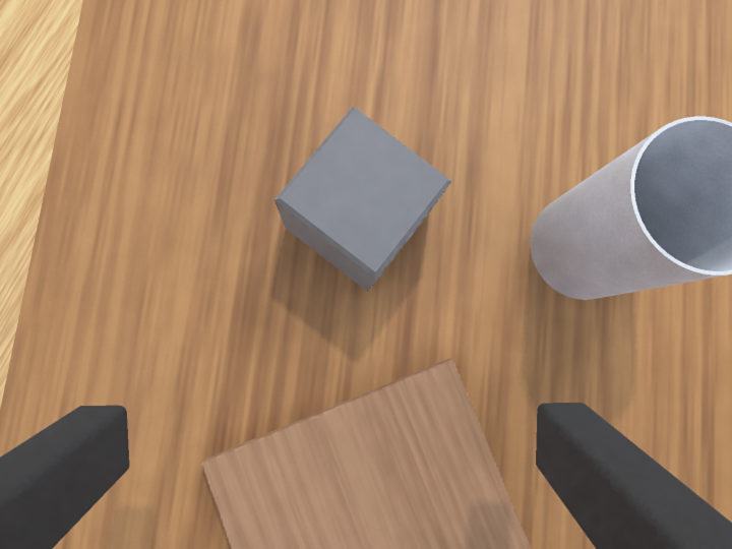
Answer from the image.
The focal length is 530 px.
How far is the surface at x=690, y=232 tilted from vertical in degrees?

0 deg.

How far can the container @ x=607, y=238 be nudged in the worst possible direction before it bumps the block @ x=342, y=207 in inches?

1.6 inches.

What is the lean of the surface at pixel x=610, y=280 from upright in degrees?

0 deg.

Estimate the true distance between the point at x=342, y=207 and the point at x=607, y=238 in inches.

3.1 inches.

